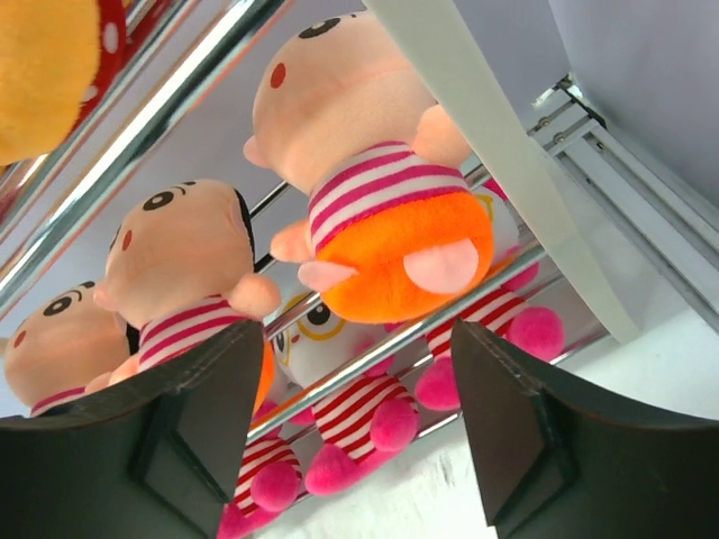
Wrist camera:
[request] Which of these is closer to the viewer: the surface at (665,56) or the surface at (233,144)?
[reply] The surface at (665,56)
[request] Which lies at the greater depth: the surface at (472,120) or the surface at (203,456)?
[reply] The surface at (472,120)
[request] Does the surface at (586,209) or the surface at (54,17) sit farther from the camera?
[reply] The surface at (586,209)
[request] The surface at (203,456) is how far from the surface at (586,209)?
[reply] 0.394 m
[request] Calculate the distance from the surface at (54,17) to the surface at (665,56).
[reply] 0.348 m
